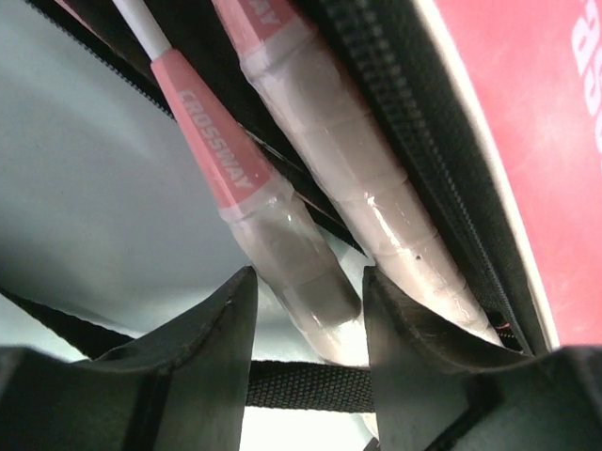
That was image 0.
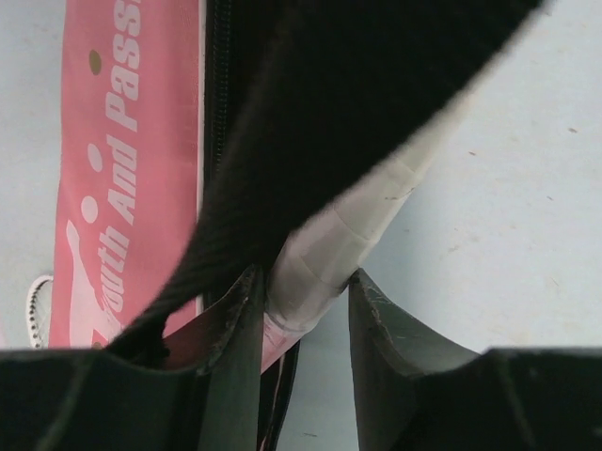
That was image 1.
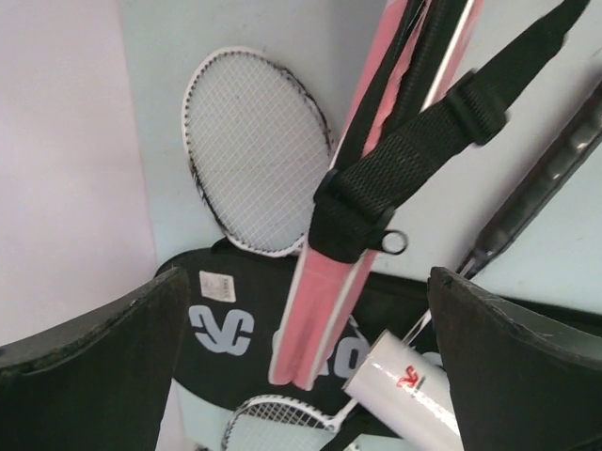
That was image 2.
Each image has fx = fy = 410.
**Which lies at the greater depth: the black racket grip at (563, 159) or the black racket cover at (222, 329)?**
black racket cover

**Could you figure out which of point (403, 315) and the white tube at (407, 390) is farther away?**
point (403, 315)

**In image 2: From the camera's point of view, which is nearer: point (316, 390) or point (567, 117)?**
point (567, 117)

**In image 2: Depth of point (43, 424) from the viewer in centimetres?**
7.0

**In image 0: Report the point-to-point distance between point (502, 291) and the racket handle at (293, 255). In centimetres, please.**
6.4

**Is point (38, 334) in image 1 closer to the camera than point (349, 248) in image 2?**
nope

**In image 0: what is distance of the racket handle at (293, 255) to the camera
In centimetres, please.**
12.4

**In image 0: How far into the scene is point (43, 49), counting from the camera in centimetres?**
11.5

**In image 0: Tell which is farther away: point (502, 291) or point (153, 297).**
point (153, 297)

